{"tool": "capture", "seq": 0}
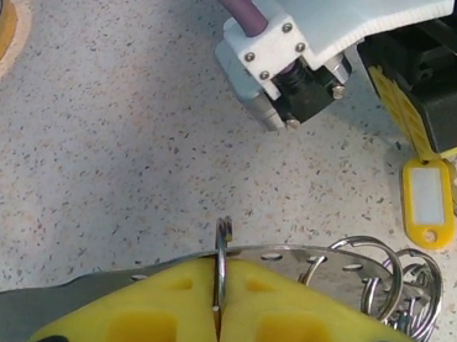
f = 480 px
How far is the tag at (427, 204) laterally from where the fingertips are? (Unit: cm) Right: 10.1 cm
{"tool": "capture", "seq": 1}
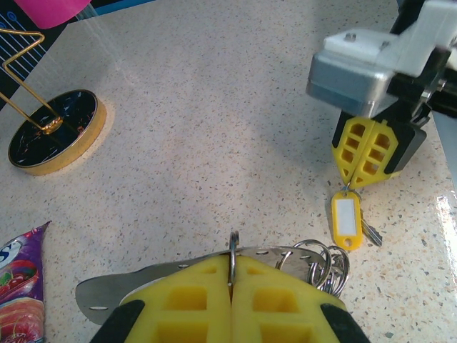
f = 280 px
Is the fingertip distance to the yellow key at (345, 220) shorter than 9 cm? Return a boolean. False
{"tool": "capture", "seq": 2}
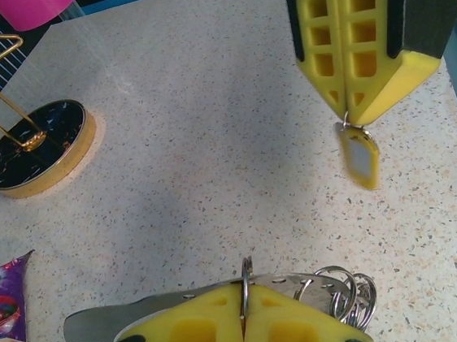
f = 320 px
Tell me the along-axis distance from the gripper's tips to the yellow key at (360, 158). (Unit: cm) Approximately 7.1 cm
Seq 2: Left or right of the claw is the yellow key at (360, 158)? Right
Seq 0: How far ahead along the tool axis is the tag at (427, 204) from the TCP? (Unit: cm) Approximately 12.2 cm
